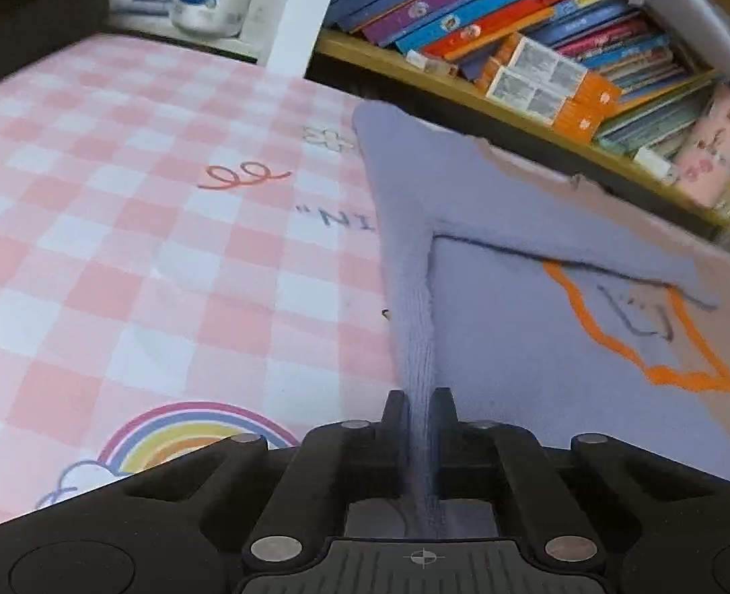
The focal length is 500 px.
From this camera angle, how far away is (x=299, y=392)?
0.169 m

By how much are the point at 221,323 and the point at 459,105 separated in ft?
1.438

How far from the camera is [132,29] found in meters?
0.456

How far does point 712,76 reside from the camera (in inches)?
20.09

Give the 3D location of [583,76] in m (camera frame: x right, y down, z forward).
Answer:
(0.239, -0.247, 0.485)

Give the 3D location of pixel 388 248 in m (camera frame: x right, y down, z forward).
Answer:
(0.012, -0.024, 0.252)

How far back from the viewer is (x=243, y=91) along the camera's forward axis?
376mm

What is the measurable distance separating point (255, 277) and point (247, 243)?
23 millimetres

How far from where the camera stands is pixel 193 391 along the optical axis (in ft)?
0.503

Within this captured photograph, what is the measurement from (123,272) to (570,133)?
0.509m

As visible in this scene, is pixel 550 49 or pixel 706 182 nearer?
pixel 550 49

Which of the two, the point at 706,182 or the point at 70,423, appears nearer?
the point at 70,423

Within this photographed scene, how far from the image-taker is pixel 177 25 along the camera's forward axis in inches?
18.28

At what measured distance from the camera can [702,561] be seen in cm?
4.9

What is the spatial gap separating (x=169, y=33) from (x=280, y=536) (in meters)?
0.557

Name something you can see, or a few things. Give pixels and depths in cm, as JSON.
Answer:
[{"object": "pink-and-white checked cloth", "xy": [55, 192], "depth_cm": 20.1}, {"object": "rainbow", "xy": [190, 435], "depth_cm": 14.1}]

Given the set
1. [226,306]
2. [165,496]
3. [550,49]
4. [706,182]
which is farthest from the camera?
[706,182]

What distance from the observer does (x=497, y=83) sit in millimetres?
489
